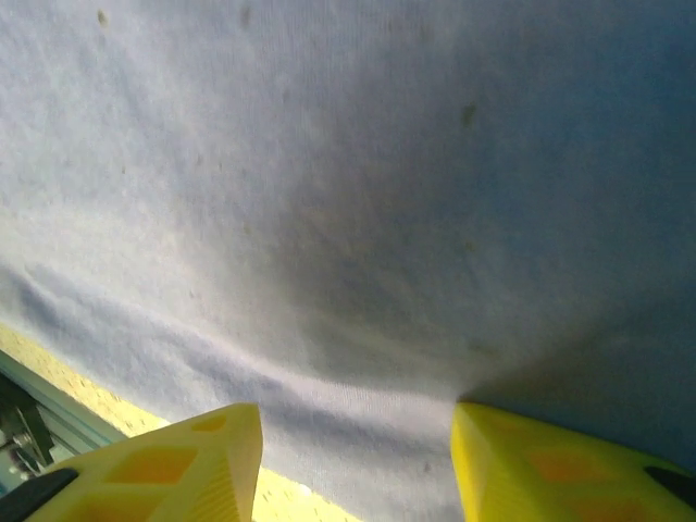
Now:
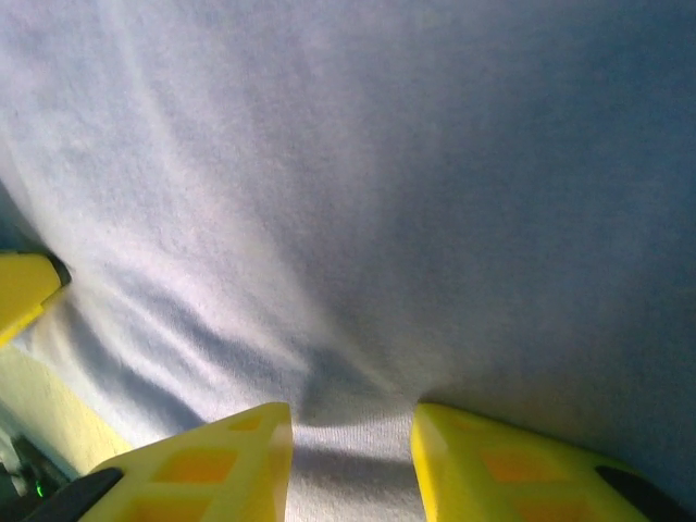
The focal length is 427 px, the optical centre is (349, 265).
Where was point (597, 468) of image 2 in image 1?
on the gripper
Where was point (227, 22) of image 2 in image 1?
out of view
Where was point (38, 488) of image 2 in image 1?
out of view
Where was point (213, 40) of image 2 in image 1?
out of view
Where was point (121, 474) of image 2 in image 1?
on the gripper
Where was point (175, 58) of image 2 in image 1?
out of view
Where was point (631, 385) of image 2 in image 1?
out of view
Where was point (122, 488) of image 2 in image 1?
on the gripper
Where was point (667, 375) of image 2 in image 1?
out of view
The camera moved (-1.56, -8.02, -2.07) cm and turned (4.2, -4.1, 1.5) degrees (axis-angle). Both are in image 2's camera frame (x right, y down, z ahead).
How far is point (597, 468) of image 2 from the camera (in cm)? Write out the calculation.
In image 1: it moves with the camera, so can't triangulate
Depth ≈ 6.3 cm
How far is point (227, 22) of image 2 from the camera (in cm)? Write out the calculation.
In image 1: out of view, so can't triangulate
Depth ≈ 8.9 cm
